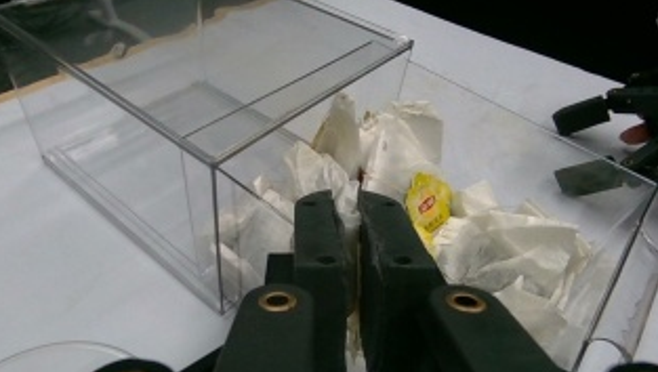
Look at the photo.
(1) I'd like the distance from the camera to pixel (265,312).
Solution: Roughly 0.067 m.
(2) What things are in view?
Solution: There are dark gripper jaws, a clear plastic box, crumpled white packets, a yellow packet with red markings, a white surface and part of another gripper.
(3) From this vantage point, how far off is the thin white sachet at (358,299)?
Solution: Roughly 0.098 m.
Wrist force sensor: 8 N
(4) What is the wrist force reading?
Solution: The wrist force sensor reads 8 N.
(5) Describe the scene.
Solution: A dark gripper reaches over a pile of crumpled white paper-like packets, with one small yellow packet with red markings among them. A clear plastic box stands to the left on a white surface, and clear panels surround the pile. Part of another dark gripper is visible at the right edge.
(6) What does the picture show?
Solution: It shows a dark gripper in front of a pile of crumpled white packets and one yellow packet, beside a clear plastic box on a white surface.
